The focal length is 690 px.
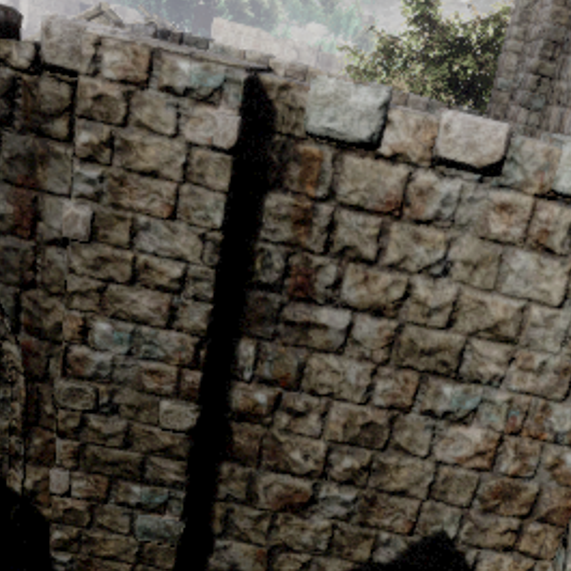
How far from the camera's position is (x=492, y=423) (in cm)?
667

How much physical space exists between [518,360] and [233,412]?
9.47ft

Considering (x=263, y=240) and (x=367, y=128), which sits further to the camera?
(x=263, y=240)

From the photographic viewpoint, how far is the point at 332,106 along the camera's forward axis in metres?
6.02

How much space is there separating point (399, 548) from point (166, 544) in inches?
96.4

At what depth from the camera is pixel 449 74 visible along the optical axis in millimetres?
26602

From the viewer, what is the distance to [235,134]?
5.87 metres

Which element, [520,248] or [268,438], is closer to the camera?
[520,248]

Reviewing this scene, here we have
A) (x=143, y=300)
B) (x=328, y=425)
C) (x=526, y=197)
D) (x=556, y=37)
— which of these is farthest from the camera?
(x=556, y=37)

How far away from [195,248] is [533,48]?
37.1ft

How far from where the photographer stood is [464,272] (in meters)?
6.30

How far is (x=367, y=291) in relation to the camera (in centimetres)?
648

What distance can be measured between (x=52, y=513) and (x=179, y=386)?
2.02m

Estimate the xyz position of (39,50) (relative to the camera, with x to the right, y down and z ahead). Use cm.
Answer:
(-197, -190, 632)

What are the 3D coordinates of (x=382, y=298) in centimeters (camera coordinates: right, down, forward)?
(93, 13, 648)

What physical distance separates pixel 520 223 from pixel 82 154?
12.4 feet

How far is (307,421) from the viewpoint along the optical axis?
6.93m

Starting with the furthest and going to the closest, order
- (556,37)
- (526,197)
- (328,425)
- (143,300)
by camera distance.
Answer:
(556,37), (328,425), (143,300), (526,197)

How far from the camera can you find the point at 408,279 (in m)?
6.39

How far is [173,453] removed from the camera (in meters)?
6.83

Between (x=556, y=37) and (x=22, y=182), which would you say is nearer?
(x=22, y=182)

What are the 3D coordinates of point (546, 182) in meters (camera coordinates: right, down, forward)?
(2.33, -0.92, 5.97)

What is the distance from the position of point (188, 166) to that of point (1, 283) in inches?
89.4
